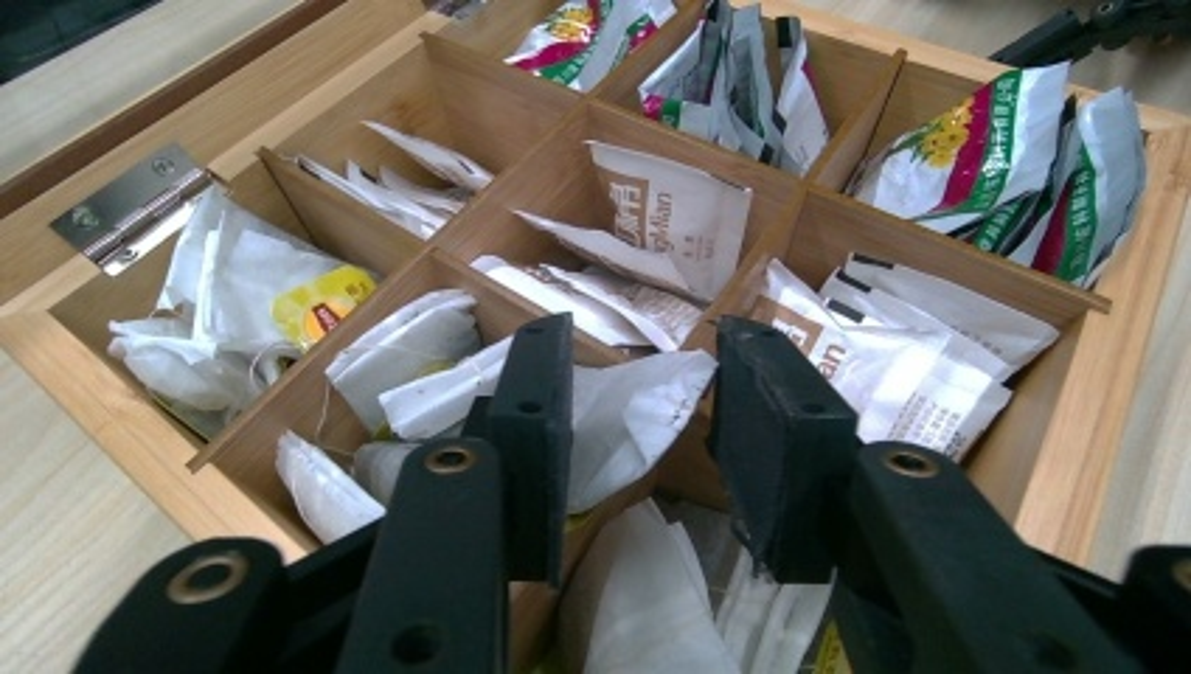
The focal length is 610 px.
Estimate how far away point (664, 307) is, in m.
0.186
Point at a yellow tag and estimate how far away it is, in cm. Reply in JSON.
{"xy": [313, 307], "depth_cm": 16.1}
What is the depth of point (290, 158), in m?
0.185
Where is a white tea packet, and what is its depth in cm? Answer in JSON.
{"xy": [335, 506], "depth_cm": 12.1}
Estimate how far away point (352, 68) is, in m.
0.201
